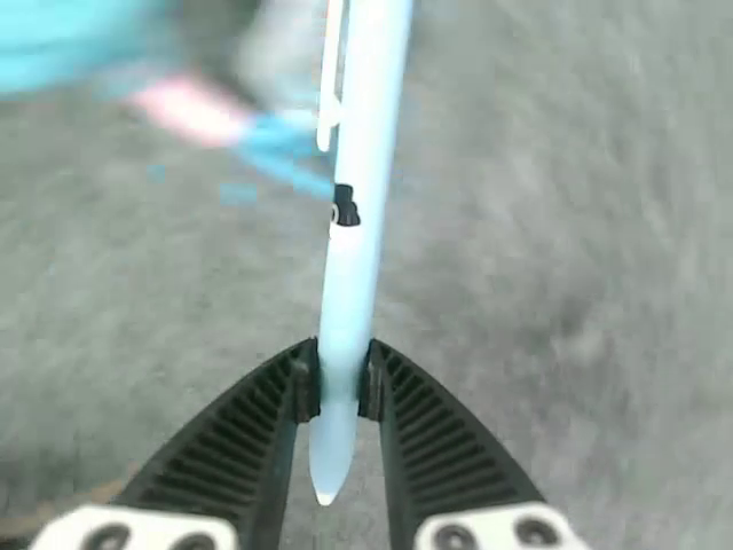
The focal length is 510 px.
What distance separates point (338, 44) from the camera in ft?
0.612

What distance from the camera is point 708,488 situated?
235 millimetres

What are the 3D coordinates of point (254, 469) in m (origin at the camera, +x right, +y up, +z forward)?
(-0.021, -0.033, 0.089)

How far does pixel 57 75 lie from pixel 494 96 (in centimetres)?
15.4

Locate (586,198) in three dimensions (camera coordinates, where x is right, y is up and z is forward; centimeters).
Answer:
(8.4, 3.1, 20.7)

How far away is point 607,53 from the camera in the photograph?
0.652ft

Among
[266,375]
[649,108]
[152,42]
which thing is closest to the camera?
[266,375]

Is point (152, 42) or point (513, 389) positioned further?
point (513, 389)

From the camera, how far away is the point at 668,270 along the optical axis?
8.49 inches

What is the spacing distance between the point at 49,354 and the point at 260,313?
0.251 feet

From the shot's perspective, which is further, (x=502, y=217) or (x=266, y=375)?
(x=502, y=217)

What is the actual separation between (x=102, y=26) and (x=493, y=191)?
14.9 centimetres

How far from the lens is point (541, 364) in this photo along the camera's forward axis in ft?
0.705

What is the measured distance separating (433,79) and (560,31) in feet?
0.171

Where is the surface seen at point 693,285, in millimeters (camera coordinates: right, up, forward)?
(133, -4, 218)

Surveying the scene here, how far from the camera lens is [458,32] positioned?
190 millimetres

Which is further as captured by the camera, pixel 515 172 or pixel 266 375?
pixel 515 172

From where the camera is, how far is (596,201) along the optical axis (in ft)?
0.680

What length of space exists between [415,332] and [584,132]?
0.337ft

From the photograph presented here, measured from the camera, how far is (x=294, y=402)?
11.4 cm

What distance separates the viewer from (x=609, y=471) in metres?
0.227

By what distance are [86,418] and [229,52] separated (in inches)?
5.67

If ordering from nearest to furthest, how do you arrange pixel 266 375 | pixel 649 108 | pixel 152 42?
pixel 266 375, pixel 152 42, pixel 649 108
